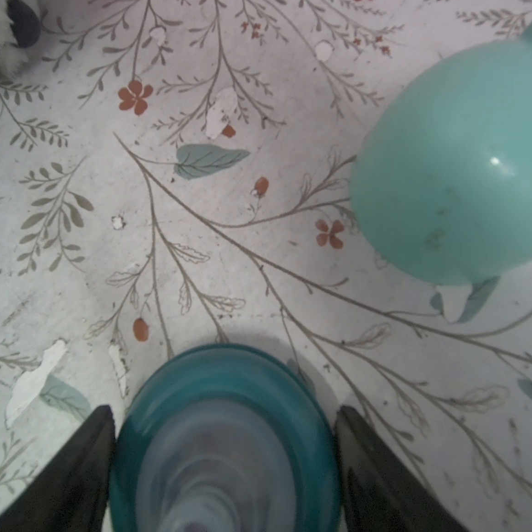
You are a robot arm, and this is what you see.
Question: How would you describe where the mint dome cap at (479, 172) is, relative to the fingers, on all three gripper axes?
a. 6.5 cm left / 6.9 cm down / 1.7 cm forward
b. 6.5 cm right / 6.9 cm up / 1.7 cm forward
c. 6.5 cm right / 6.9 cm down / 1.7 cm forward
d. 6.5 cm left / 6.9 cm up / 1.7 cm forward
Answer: b.

